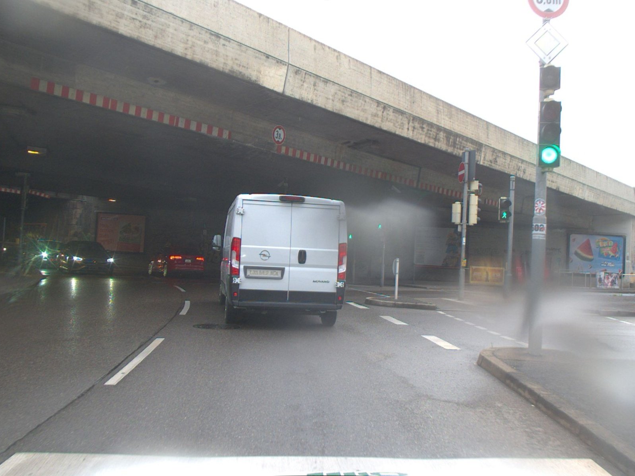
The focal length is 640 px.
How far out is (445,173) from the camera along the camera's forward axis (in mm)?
28600

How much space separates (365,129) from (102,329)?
13.2 metres

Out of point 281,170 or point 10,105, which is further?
point 281,170

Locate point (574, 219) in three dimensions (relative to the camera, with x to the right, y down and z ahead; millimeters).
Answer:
(16545, -1143, 41180)

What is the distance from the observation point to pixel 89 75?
15.6 metres

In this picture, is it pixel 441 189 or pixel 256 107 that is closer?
pixel 256 107

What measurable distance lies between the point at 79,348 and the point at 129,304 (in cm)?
561

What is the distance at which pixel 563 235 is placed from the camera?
43.6 meters

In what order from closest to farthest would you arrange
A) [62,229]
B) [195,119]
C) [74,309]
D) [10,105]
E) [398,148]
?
1. [74,309]
2. [10,105]
3. [195,119]
4. [398,148]
5. [62,229]

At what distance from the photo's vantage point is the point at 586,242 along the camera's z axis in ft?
142

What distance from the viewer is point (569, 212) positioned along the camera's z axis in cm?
3977

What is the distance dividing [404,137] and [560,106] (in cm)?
1360

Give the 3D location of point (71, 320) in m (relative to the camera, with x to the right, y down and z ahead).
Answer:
(-4.20, 1.35, 11.01)

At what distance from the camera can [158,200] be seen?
43999 mm

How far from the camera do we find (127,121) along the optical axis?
17.4 m

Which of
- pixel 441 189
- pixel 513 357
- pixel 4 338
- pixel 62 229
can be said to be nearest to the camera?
pixel 513 357

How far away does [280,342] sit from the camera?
31.4 ft

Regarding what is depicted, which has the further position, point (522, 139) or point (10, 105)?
point (522, 139)

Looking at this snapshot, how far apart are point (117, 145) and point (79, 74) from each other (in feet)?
20.8

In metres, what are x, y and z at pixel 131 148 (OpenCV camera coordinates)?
(-6.38, -2.94, 22.10)

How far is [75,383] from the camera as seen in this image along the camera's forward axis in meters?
6.54

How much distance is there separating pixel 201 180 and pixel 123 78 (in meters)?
14.7

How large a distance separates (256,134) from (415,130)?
5.69m
